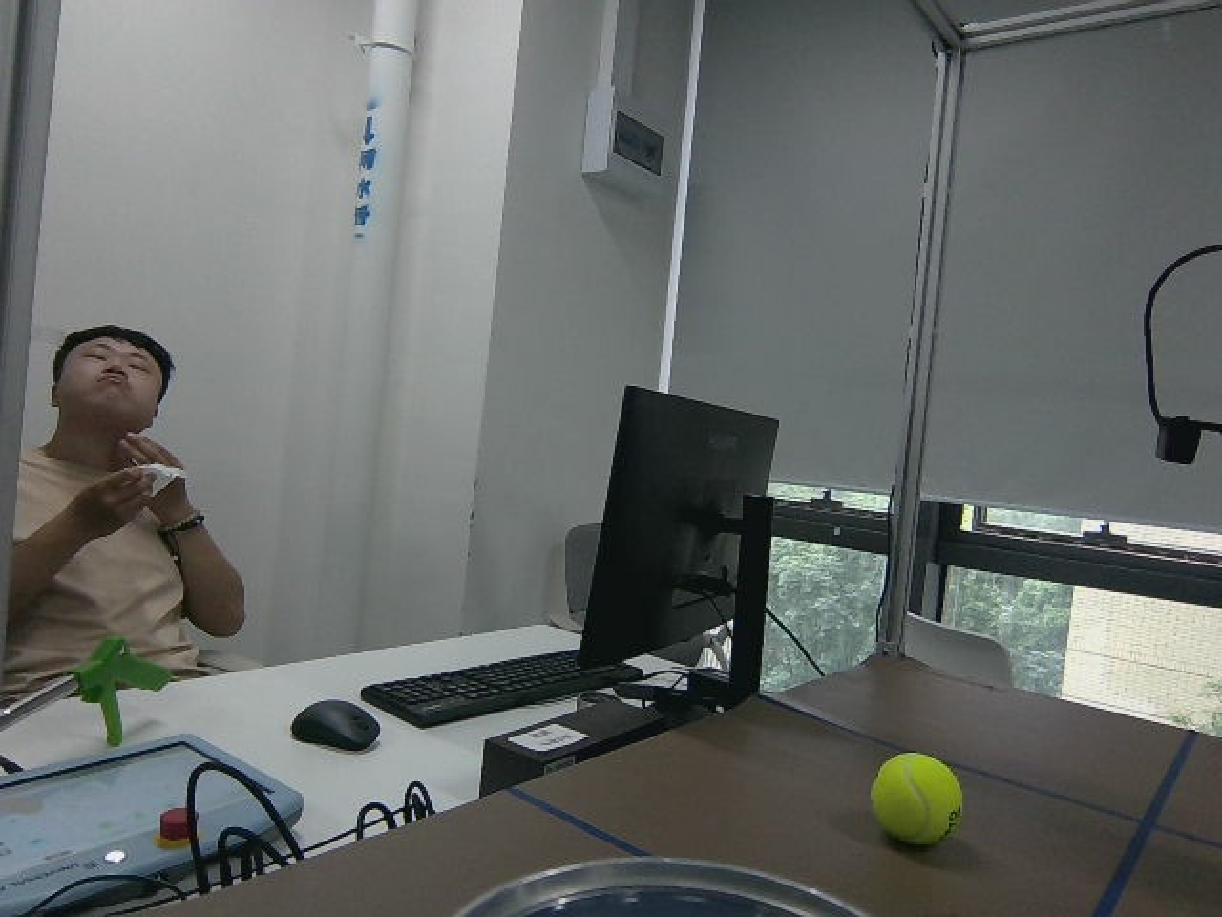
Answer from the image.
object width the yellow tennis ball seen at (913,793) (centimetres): 6.6
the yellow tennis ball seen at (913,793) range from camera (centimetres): 67.3
